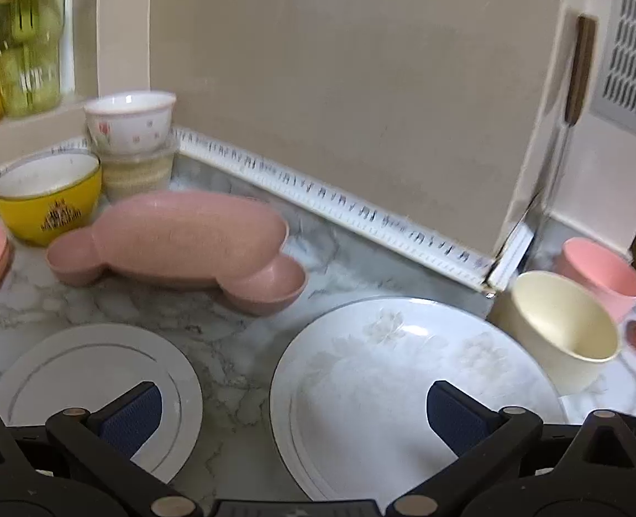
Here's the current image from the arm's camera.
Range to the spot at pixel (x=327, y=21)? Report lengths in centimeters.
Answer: About 31 centimeters.
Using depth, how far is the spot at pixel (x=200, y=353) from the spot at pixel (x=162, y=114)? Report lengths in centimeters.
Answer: About 27 centimeters.
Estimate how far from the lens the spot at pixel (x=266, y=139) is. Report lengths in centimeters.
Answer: About 41 centimeters.
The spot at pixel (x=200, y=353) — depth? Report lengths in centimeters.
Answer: About 29 centimeters.
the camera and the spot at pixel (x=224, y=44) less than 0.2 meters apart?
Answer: No.
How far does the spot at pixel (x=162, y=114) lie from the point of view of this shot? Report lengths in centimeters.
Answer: About 41 centimeters.
